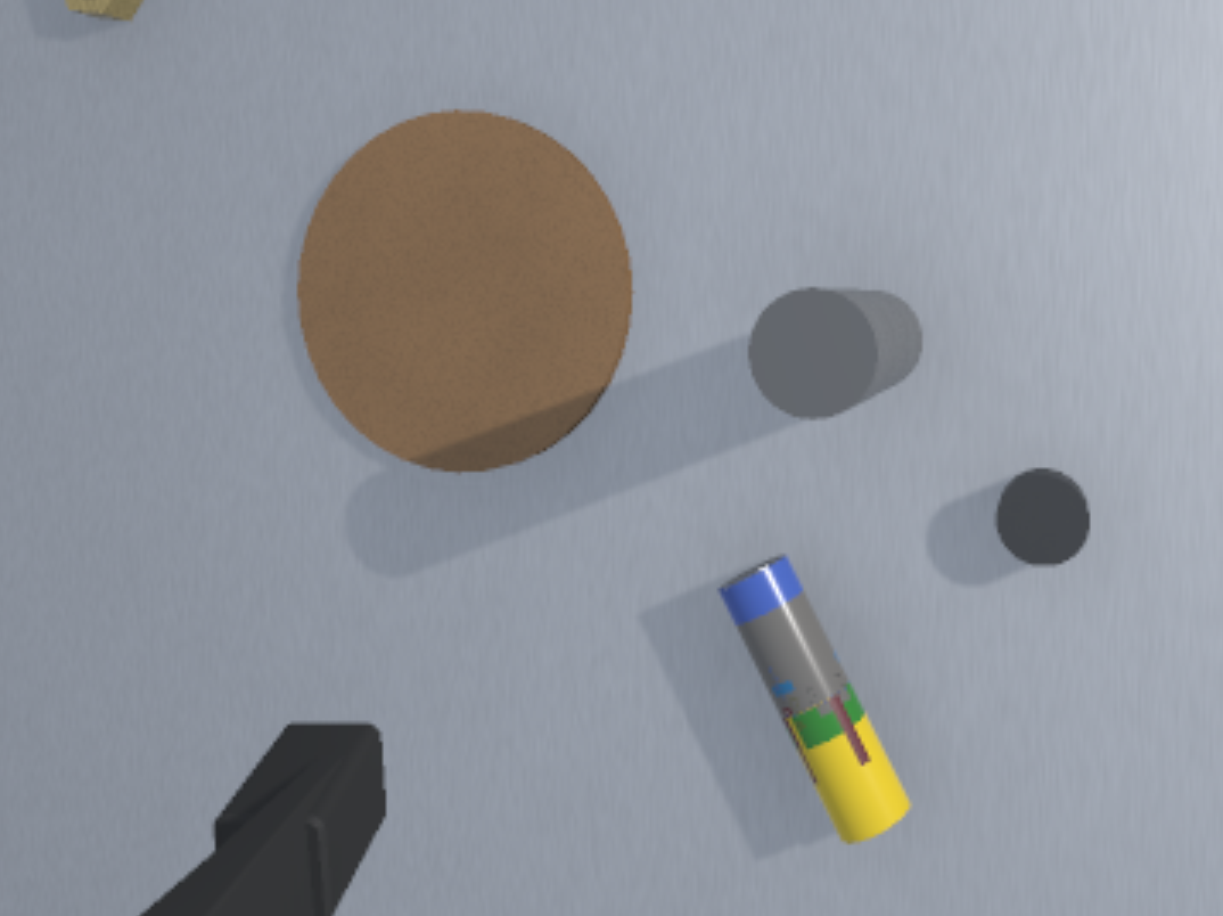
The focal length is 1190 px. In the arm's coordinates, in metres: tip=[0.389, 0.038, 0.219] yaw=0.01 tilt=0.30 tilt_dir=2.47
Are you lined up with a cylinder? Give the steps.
Cylinder: pixel (831, 350)
Where the gripper would land: (979, 506)
Error right in the image ≈ -0.022 m
Error up in the image ≈ 0.039 m
Image right, in the arm's axes = (cos(yaw), sin(yaw)) = (cos(0.01), sin(0.01)) = (1.000, 0.010)
Image up, in the arm's axes = (-sin(yaw), cos(yaw)) = (-0.010, 1.000)
Move = error right × image right + error up × image up = -0.022 × (1.000, 0.010) + 0.039 × (-0.010, 1.000) = (-0.022, 0.039) m
Target = tip + move = (0.389, 0.038) + (-0.022, 0.039) = (0.367, 0.077) m
Length of the move = √((-0.022)² + 0.039²) = 0.045 m
Lined up (within 0.02 m)? 0.045 ≥ 0.02, so no
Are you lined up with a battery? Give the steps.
Battery: pixel (814, 698)
Where the gripper would land: (979, 506)
Error right in the image ≈ -0.035 m
Error up in the image ≈ -0.044 m
Image right, in the arm's axes = (cos(yaw), sin(yaw)) = (cos(0.01), sin(0.01)) = (1.000, 0.010)
Image up, in the arm's axes = (-sin(yaw), cos(yaw)) = (-0.010, 1.000)
Move = error right × image right + error up × image up = -0.035 × (1.000, 0.010) + (-0.044) × (-0.010, 1.000) = (-0.035, -0.044) m
Target = tip + move = (0.389, 0.038) + (-0.035, -0.044) = (0.354, -0.006) m
Length of the move = √((-0.035)² + (-0.044)²) = 0.056 m
Lined up (within 0.02 m)? 0.056 ≥ 0.02, so no
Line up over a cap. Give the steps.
Cap: pixel (1043, 517)
Where the gripper would land: (979, 506)
Error right in the image ≈ 0.015 m
Error up in the image ≈ 0.000 m
Image right, in the arm's axes = (cos(yaw), sin(yaw)) = (cos(0.01), sin(0.01)) = (1.000, 0.010)
Image up, in the arm's axes = (-sin(yaw), cos(yaw)) = (-0.010, 1.000)
Move = error right × image right + error up × image up = 0.015 × (1.000, 0.010) + 0.000 × (-0.010, 1.000) = (0.015, 0.000) m
Target = tip + move = (0.389, 0.038) + (0.015, 0.000) = (0.404, 0.038) m
Length of the move = √(0.015² + 0.000²) = 0.015 m
Lined up to begin with (within 0.02 m)? 0.015 < 0.02, so yes
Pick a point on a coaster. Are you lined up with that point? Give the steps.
Coaster: pixel (466, 292)
Where the gripper would land: (979, 506)
Error right in the image ≈ -0.131 m
Error up in the image ≈ 0.049 m
Image right, in the arm's axes = (cos(yaw), sin(yaw)) = (cos(0.01), sin(0.01)) = (1.000, 0.010)
Image up, in the arm's axes = (-sin(yaw), cos(yaw)) = (-0.010, 1.000)
Move = error right × image right + error up × image up = -0.131 × (1.000, 0.010) + 0.049 × (-0.010, 1.000) = (-0.131, 0.048) m
Target = tip + move = (0.389, 0.038) + (-0.131, 0.048) = (0.258, 0.086) m
Length of the move = √((-0.131)² + 0.048²) = 0.140 m
Lined up (within 0.02 m)? 0.140 ≥ 0.02, so no
